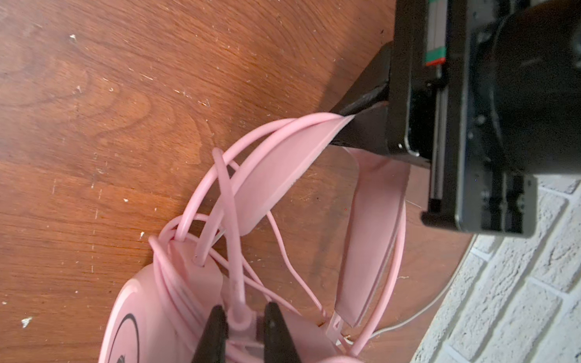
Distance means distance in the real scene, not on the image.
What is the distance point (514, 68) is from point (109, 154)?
0.192 meters

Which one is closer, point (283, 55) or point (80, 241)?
point (80, 241)

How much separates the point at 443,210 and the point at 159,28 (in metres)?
0.167

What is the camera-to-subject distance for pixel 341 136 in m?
0.159

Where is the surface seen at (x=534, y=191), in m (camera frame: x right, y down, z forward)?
(0.103, 0.004, 0.135)

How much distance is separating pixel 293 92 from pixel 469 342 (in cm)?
55.8

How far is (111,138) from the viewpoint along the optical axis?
0.147 meters

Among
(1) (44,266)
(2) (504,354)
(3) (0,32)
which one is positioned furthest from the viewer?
(2) (504,354)

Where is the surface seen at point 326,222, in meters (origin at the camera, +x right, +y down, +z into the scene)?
(0.035, 0.040, 0.289)

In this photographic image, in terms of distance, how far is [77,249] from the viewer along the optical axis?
0.508 feet

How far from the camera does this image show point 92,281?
0.548 feet

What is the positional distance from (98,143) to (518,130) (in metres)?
0.196

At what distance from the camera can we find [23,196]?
12.9cm

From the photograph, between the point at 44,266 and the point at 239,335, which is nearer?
the point at 239,335

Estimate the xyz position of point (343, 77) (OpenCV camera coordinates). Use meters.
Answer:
(0.044, -0.086, 0.239)

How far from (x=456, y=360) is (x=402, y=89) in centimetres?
59.6

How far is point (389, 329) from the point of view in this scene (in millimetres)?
457

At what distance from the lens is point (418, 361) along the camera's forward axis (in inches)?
22.90

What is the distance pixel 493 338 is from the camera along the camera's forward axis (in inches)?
20.56

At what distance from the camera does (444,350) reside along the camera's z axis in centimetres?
56.0

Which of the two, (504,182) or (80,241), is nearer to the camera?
(504,182)

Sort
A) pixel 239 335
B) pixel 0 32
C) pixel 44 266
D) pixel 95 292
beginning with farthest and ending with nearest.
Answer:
pixel 95 292
pixel 44 266
pixel 0 32
pixel 239 335

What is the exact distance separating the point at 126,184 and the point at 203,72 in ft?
0.289
